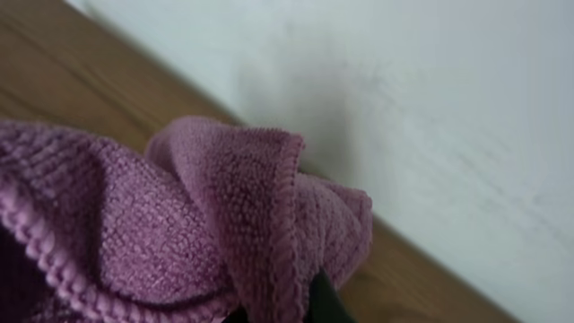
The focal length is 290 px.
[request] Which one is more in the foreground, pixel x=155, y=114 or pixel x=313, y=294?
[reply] pixel x=313, y=294
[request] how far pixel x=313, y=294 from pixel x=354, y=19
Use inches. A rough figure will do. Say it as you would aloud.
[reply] ten inches
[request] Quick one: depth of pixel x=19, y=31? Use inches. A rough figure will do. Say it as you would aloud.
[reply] fourteen inches
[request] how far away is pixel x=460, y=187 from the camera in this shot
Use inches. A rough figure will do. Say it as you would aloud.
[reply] thirteen inches
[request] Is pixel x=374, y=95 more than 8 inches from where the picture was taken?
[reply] yes
